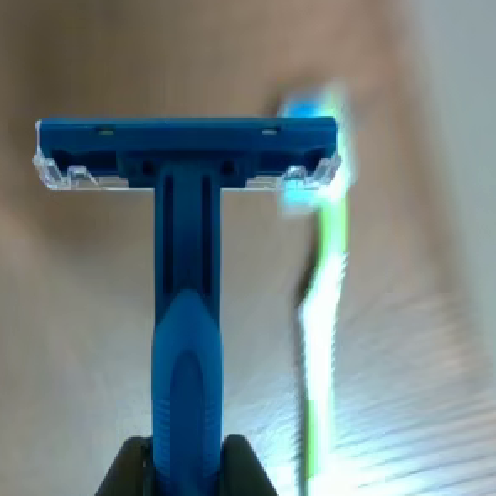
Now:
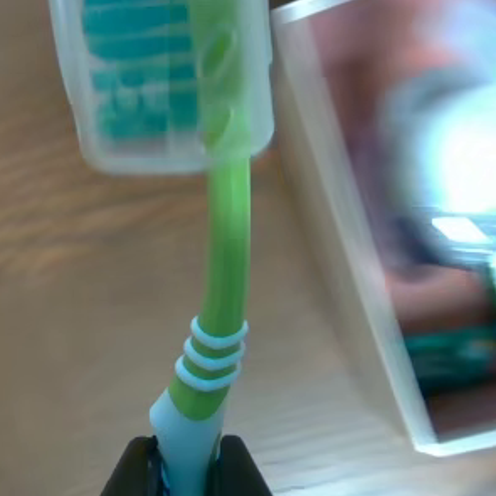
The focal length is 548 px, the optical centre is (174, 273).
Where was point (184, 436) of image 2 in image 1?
moved
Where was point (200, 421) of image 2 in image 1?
moved
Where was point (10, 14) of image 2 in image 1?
out of view
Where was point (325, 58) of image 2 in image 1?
out of view
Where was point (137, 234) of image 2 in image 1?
hidden
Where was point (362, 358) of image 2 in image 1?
out of view
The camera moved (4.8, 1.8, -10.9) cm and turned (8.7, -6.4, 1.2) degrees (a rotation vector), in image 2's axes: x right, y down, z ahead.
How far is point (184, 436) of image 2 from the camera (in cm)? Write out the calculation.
Match in image 1: it moved, so can't triangulate
Depth ≈ 8.6 cm
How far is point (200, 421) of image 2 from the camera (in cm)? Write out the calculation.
Match in image 1: it moved, so can't triangulate
Depth ≈ 8.6 cm
